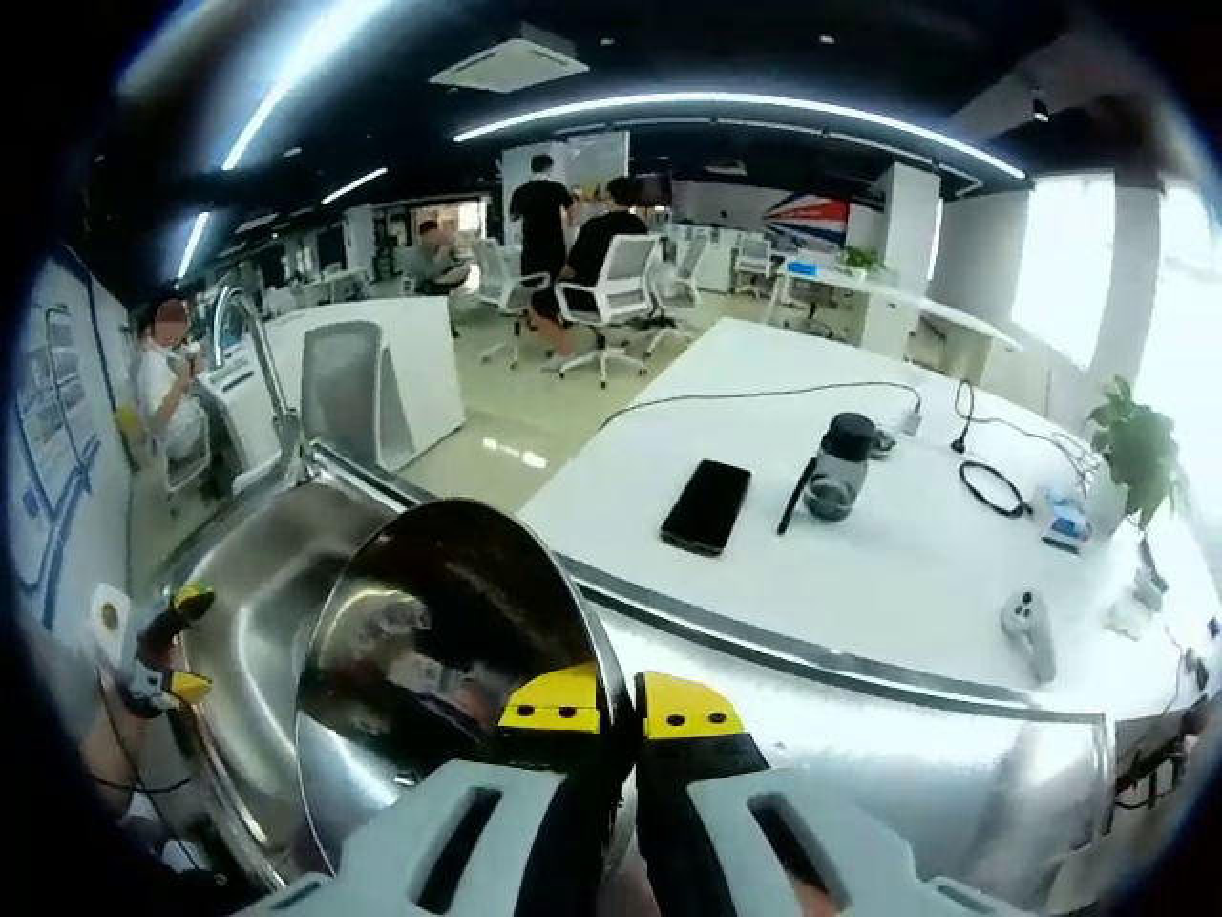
If depth keying removed only the more distant of the plant located at 860,258 and the phone located at 701,516, would the phone located at 701,516 stay in the picture?

yes

If a point cloud filter discards everything nearer than a cutoff distance, which of the plant located at 860,258 or the phone located at 701,516 could survive while the other is cut?

the plant

